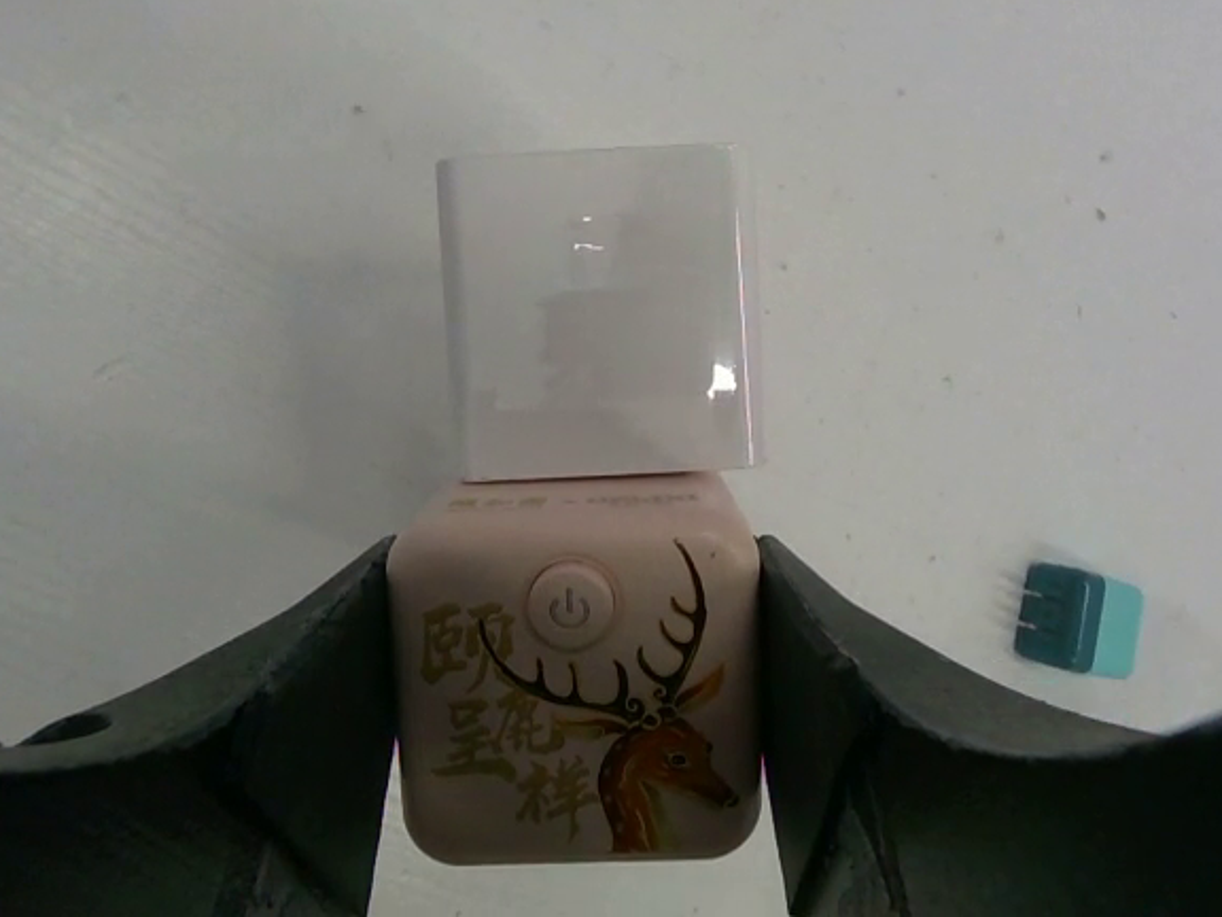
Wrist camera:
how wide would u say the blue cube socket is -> about 4.8 centimetres
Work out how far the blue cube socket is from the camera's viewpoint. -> about 32.5 centimetres
